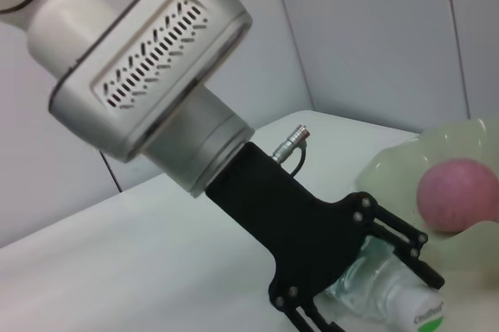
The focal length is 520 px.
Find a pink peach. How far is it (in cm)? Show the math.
Position in the image: (459, 194)
Edges: (418, 208), (498, 181)
Size in the image = √((498 − 418)² + (208 − 181)²) = 84 px
True size ≈ 6.5 cm
Depth = focal length × true size / size in the image = 520 × 6.5 / 84 = 40.2 cm
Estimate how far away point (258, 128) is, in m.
0.916
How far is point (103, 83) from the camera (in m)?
0.249
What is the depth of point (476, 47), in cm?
52.5
